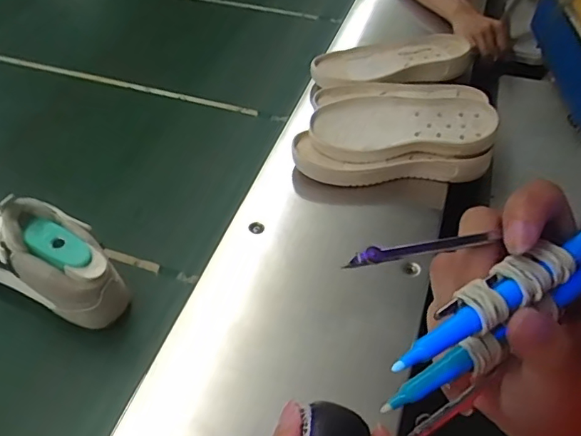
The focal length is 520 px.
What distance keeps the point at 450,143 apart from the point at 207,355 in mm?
378

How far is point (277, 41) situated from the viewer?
1026mm

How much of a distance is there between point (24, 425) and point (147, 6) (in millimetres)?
832

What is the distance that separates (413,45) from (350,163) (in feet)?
0.991

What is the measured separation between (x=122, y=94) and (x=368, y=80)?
1.253 ft

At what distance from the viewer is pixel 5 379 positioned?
1.654ft

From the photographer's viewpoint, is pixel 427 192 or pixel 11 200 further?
pixel 427 192

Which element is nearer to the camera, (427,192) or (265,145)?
(427,192)

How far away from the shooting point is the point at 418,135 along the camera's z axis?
641 mm

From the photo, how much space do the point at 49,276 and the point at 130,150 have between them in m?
0.306

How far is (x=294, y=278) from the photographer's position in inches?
21.89

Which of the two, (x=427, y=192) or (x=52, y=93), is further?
(x=52, y=93)

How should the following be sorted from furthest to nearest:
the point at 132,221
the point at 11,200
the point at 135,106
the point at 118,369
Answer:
the point at 135,106
the point at 132,221
the point at 118,369
the point at 11,200

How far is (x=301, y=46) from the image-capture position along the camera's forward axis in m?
1.016

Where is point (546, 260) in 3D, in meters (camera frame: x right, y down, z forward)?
(0.097, 0.016, 0.197)

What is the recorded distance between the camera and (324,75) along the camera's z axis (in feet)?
2.467

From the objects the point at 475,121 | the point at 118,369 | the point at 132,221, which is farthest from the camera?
the point at 132,221

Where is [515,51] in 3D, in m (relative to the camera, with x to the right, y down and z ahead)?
(0.494, -0.367, 1.140)

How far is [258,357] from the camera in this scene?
1.615 ft

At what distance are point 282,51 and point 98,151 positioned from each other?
1.512 ft

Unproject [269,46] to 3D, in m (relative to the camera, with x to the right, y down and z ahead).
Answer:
(-0.043, -0.344, 1.038)

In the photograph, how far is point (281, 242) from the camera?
58.9 cm

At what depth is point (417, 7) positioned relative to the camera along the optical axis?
94.6 cm
